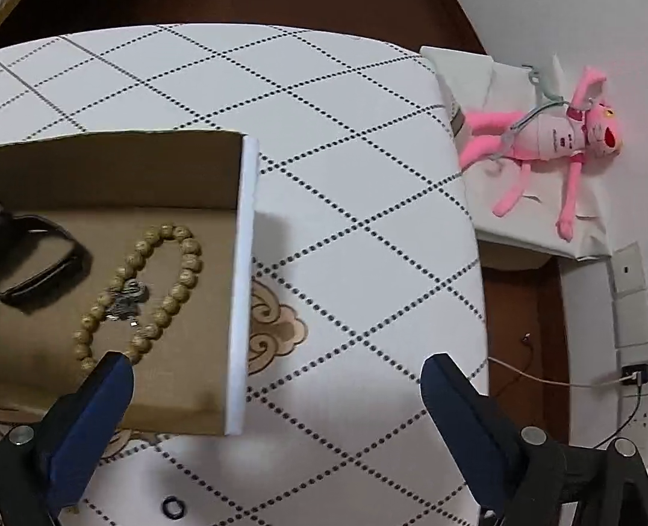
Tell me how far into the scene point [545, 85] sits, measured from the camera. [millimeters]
603 mm.
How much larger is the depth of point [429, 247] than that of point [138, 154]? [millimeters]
76 mm.
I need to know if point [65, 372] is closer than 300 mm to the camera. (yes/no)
Yes.
